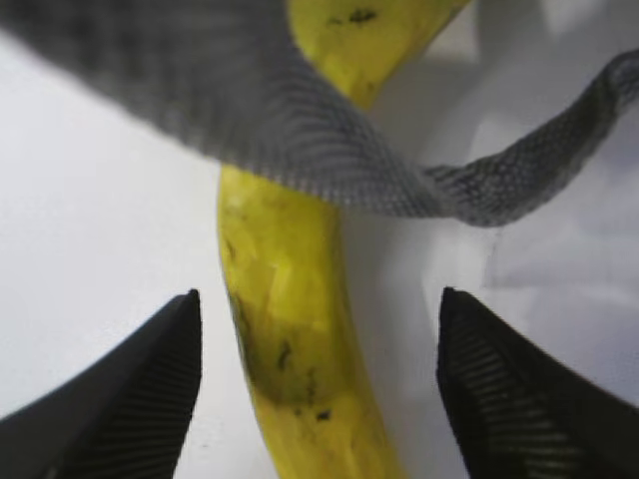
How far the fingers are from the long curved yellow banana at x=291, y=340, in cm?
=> Distance from the claw tips to the long curved yellow banana at x=291, y=340 is estimated at 0.8 cm.
